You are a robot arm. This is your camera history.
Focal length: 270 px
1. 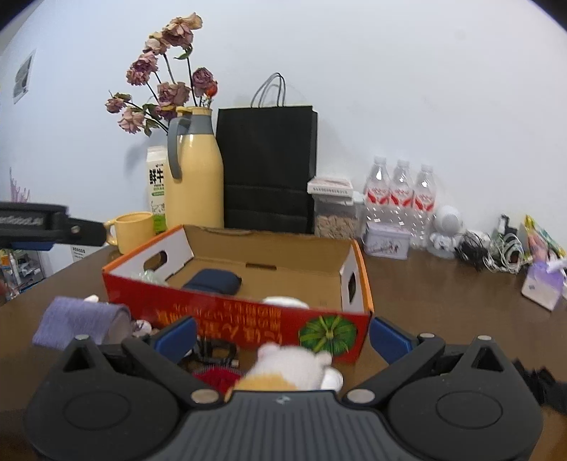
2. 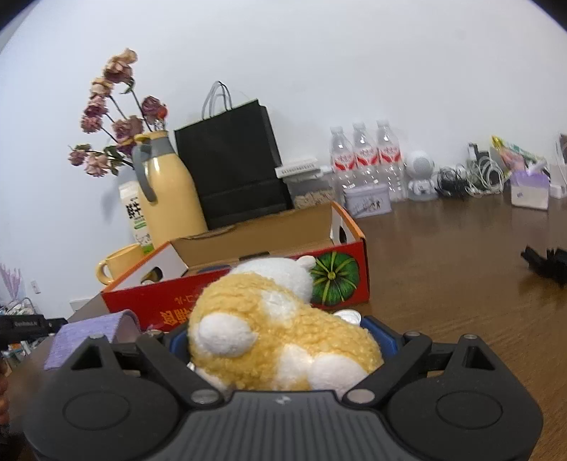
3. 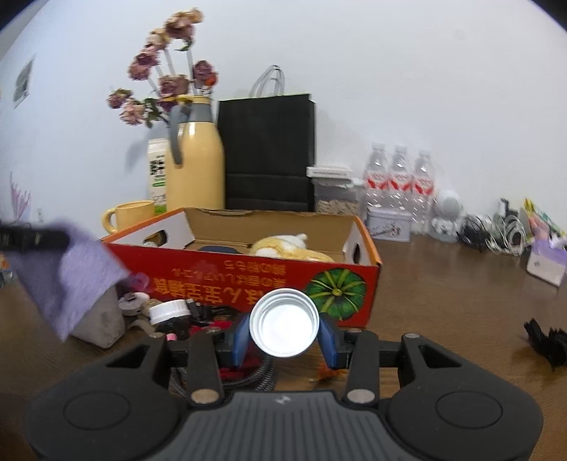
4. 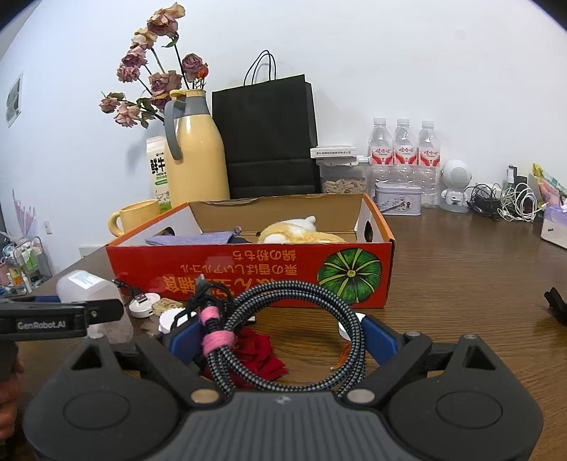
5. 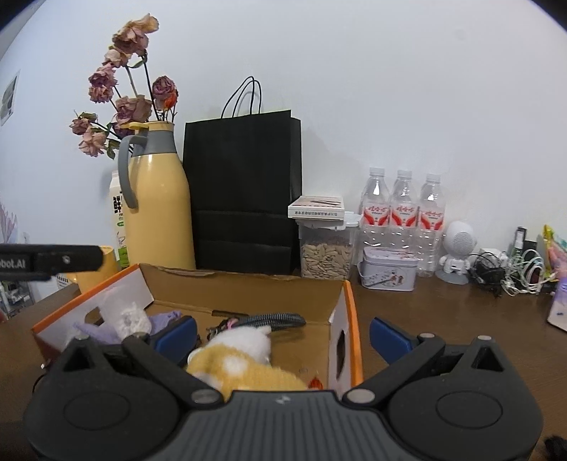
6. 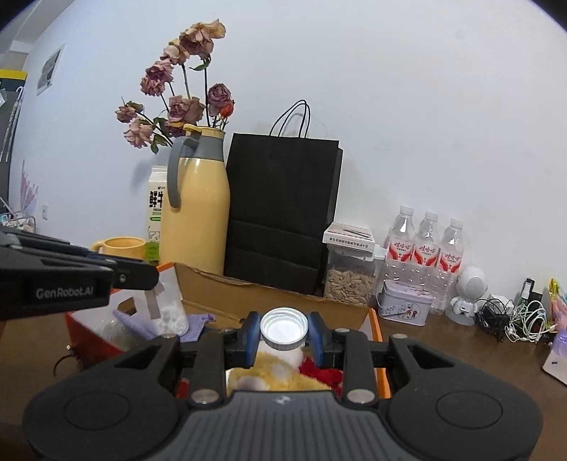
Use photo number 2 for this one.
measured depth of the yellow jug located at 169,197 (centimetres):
52.7
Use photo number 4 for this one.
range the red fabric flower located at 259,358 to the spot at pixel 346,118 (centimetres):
64.1
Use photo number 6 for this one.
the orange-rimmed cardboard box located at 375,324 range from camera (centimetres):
29.8
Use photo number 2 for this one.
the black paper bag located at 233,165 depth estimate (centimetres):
63.3
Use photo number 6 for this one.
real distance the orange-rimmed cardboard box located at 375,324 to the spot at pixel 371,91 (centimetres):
54.5
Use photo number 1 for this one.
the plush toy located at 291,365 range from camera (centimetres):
18.3
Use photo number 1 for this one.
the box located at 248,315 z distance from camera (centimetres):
25.2
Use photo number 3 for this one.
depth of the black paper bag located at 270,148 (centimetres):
61.9
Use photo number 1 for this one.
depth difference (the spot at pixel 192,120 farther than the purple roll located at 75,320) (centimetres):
32.0
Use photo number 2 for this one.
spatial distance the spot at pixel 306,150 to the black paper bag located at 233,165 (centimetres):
20.7
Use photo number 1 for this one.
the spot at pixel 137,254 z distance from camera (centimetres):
35.3
